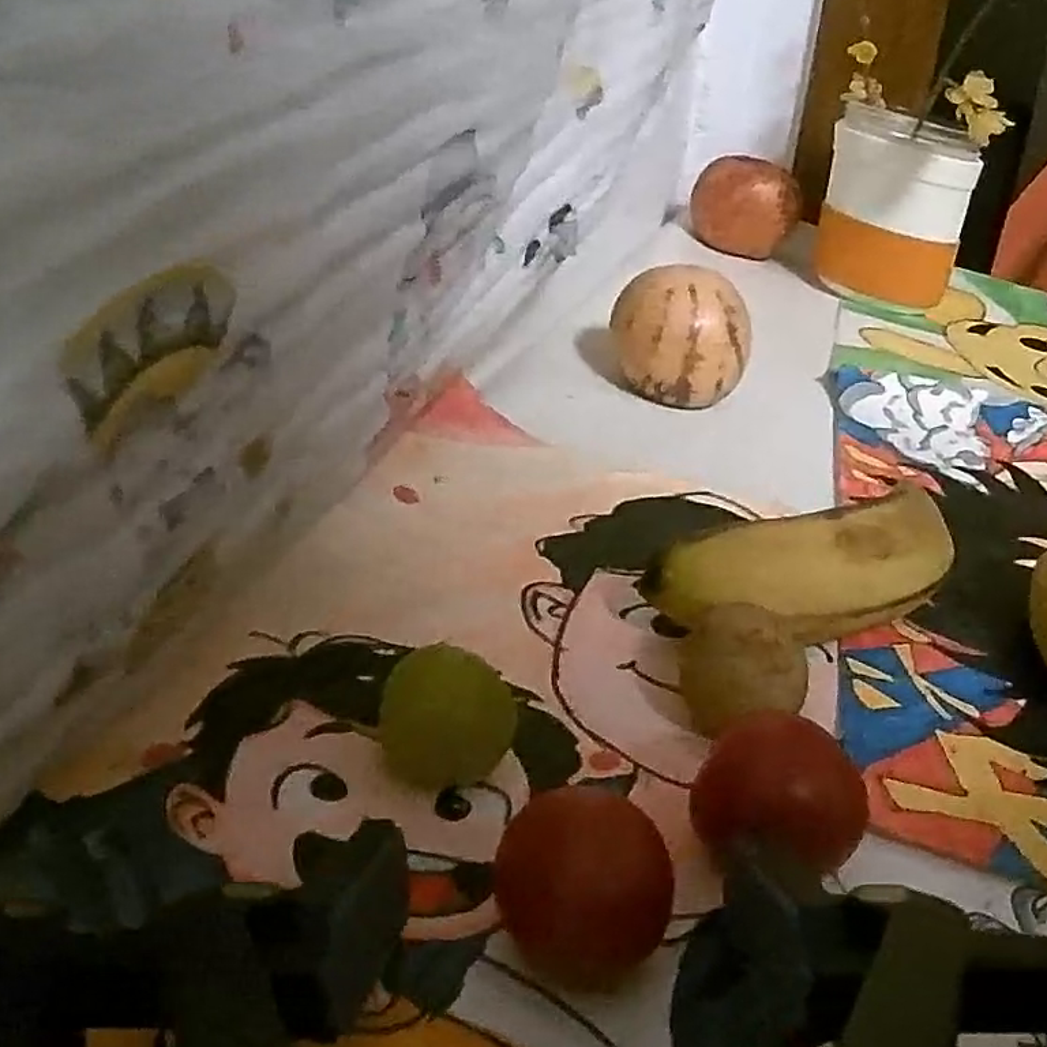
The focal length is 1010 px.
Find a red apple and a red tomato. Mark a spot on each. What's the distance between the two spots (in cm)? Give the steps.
Red apple: pixel (743, 203), depth ≈ 53.2 cm
Red tomato: pixel (584, 889), depth ≈ 15.1 cm
Gap in the image plane ≈ 28.6 cm
Depth gap = 53.2 - 15.1 = 38.1 cm
Distance = √(gap in the image plane² + depth gap²) = √(28.6² + 38.1²) = 47.6 cm
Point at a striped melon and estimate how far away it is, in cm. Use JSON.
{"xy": [679, 337], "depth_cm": 34.1}
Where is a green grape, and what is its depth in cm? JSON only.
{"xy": [447, 715], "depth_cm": 18.3}
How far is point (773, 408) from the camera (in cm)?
37.5
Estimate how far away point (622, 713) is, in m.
0.217
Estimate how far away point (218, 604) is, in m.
0.177
